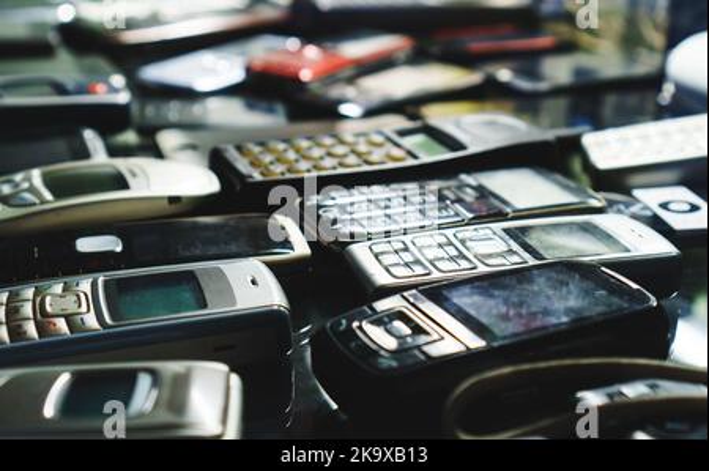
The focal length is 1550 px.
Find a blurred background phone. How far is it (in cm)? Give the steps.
Location: (575, 70)
Edges: (490, 74), (662, 63)
Span in the image = sqrt((662 - 490)^2 + (74 - 63)^2) = 172 px
Physical span: about 8.1 cm
Distance = focal length * physical span / span in the image = 1550 * 8.1 / 172 = 73.0 cm
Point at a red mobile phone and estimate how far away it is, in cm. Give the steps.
Location: (330, 57)
Edges: (251, 70), (413, 41)
Span in the image = sqrt((413 - 251)^2 + (70 - 41)^2) = 165 px
Physical span: about 7.8 cm
Distance = focal length * physical span / span in the image = 1550 * 7.8 / 165 = 73.3 cm
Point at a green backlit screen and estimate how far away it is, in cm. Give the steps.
Location: (155, 296)
Edges: (109, 301), (202, 292)
Span in the image = sqrt((202 - 109)^2 + (301 - 292)^2) = 93 px
Physical span: about 2.8 cm
Distance = focal length * physical span / span in the image = 1550 * 2.8 / 93 = 46.7 cm
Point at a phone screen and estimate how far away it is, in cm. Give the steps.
Location: (531, 301)
Edges: (426, 296), (634, 296)
Span in the image = 634 - 426 = 208 px
Physical span: about 6.1 cm
Distance = focal length * physical span / span in the image = 1550 * 6.1 / 208 = 45.5 cm
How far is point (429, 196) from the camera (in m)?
0.540
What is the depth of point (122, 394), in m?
0.415
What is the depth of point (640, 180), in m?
0.572
